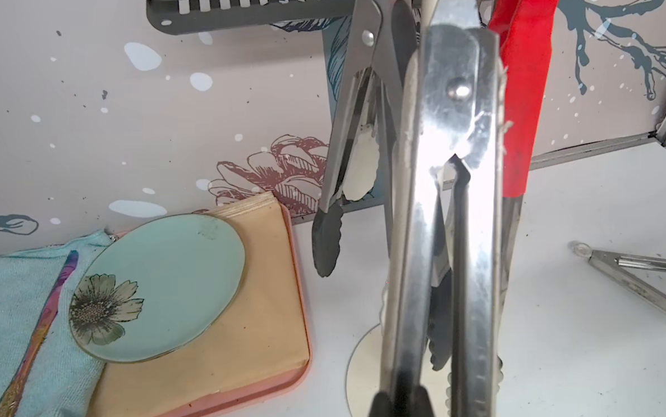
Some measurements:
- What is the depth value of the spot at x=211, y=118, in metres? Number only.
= 0.512
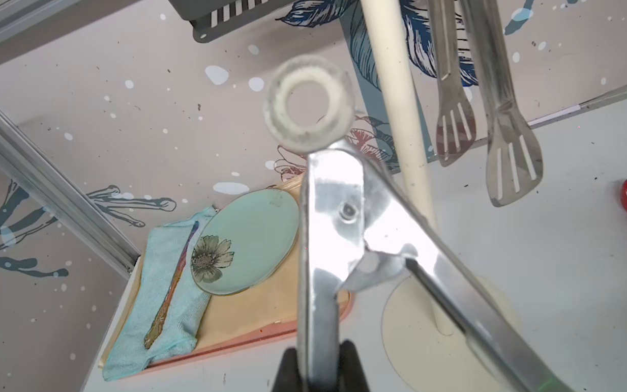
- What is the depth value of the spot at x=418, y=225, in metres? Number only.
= 0.085
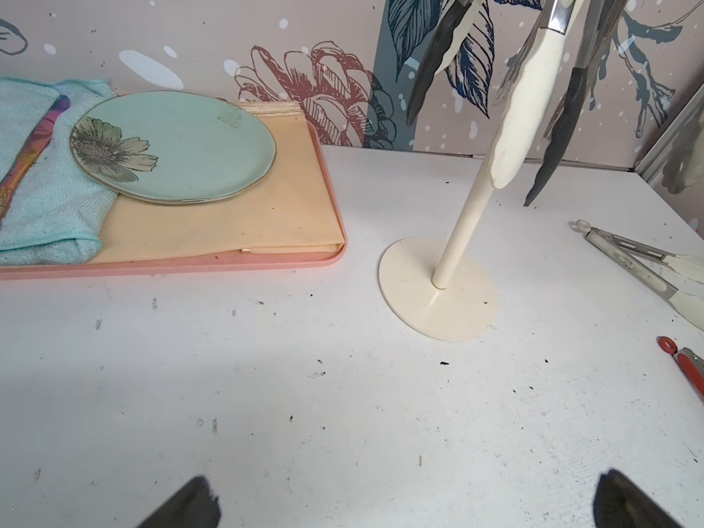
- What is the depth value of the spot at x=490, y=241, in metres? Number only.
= 0.497
